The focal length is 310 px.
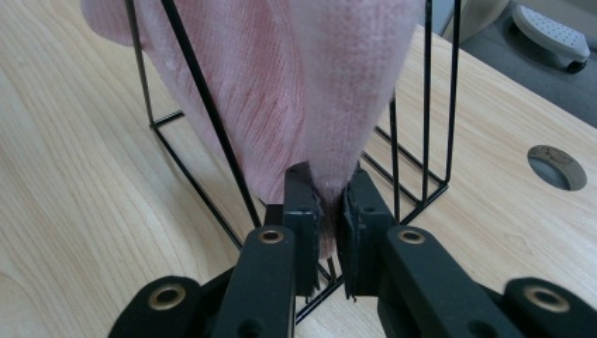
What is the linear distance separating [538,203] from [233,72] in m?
0.26

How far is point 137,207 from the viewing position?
0.21 meters

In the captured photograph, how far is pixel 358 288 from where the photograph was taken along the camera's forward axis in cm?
8.1

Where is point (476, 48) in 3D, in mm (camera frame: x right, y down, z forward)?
(848, -570, 1441)

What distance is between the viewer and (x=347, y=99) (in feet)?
0.22

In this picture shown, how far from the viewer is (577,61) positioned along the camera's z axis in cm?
134.4

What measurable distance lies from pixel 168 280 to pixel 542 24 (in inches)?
74.31

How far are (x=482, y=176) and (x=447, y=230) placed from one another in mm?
68

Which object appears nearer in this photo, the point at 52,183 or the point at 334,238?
the point at 334,238

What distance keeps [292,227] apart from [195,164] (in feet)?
0.59

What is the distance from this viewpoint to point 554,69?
1377mm

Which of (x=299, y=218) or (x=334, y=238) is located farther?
(x=334, y=238)

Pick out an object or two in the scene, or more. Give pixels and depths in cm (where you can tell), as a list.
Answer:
- pink hat (310, 85): 7.0 cm
- wire stand (427, 128)

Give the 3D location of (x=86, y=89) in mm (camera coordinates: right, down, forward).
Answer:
(-191, -72, 274)

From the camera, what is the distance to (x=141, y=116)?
0.860ft

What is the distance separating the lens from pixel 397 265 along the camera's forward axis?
6.4cm

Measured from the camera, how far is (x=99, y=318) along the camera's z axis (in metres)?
0.17
